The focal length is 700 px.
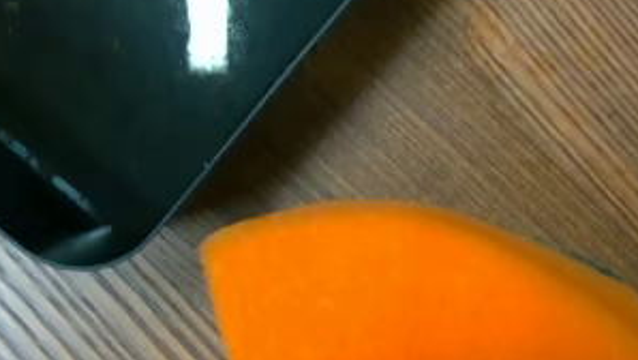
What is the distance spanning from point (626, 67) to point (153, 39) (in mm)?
150

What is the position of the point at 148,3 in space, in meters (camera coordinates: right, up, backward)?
(-0.052, 0.054, -0.227)

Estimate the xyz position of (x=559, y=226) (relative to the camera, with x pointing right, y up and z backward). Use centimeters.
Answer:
(7.9, -1.5, -22.1)

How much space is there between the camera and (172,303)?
22.9 centimetres

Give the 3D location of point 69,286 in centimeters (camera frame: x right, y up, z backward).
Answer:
(-8.0, -3.5, -23.1)

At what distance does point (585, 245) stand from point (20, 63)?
0.189 m

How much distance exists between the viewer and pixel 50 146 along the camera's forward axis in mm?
230

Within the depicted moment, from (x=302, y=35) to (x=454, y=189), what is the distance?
0.068 m

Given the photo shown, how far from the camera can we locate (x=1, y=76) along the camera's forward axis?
0.230m

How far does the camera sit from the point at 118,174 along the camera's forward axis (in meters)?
0.228

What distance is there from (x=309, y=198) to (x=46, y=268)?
0.088 m

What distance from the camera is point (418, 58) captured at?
22.4cm

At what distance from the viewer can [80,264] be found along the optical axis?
0.187m

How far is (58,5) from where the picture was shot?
0.752ft

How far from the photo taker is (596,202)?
0.220 m

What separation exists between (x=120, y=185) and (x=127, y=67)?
0.121 feet

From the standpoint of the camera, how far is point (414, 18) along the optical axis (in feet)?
0.735

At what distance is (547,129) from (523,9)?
39 mm
